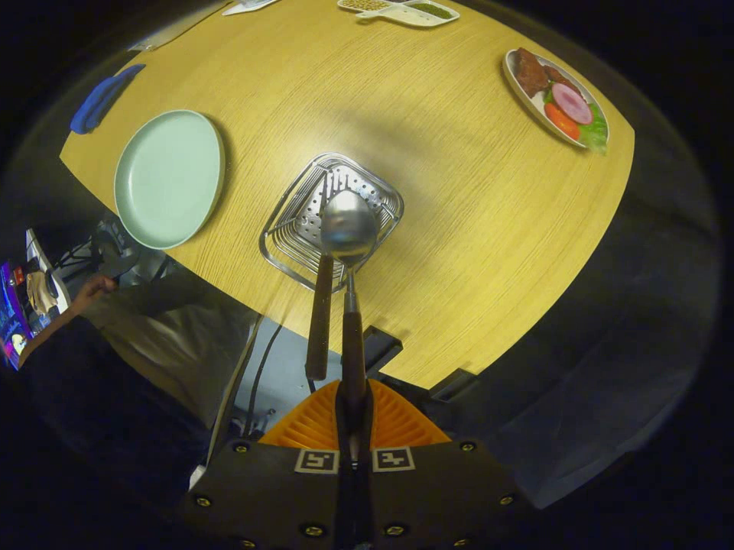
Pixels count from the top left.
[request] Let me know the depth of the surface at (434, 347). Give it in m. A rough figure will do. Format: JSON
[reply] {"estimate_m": 0.34}
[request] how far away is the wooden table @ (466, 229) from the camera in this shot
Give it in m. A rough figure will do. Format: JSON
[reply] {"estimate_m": 0.27}
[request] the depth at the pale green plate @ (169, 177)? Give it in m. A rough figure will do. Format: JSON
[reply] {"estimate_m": 0.22}
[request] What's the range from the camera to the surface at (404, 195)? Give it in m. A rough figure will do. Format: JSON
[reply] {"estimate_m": 0.25}
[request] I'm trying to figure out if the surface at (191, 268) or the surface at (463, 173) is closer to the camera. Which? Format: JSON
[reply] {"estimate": "surface at (463, 173)"}
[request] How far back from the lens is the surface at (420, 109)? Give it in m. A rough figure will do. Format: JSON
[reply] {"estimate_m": 0.21}
